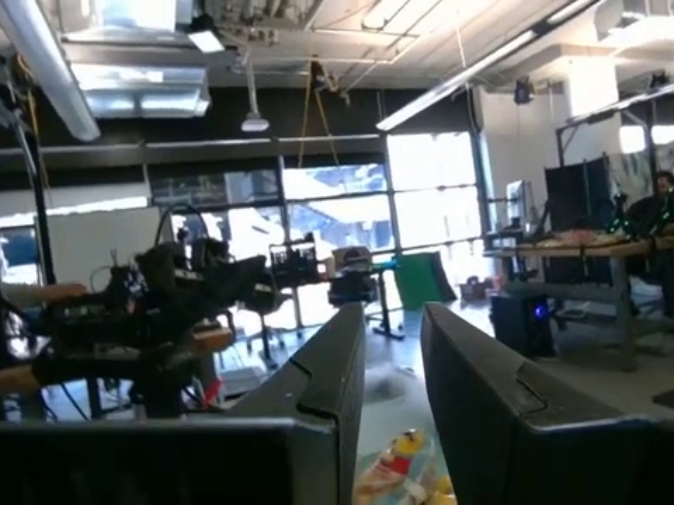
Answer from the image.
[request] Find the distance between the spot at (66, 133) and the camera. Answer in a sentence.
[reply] By my estimate, the spot at (66, 133) is 4.61 m from the camera.
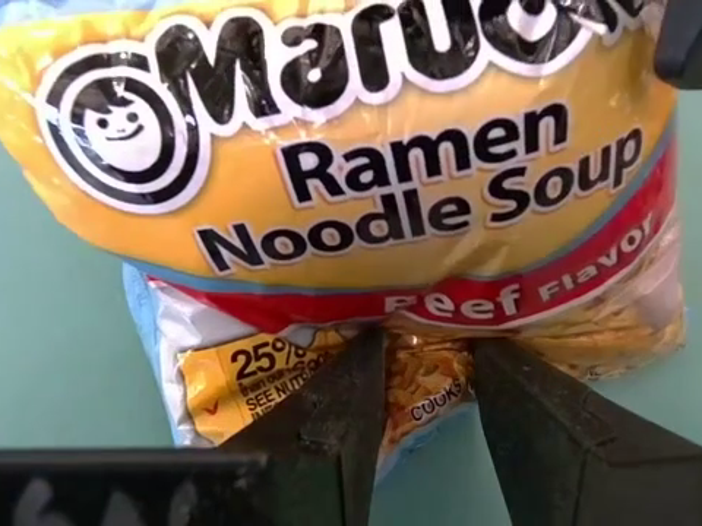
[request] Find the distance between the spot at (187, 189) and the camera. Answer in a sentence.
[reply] By my estimate, the spot at (187, 189) is 0.07 m from the camera.
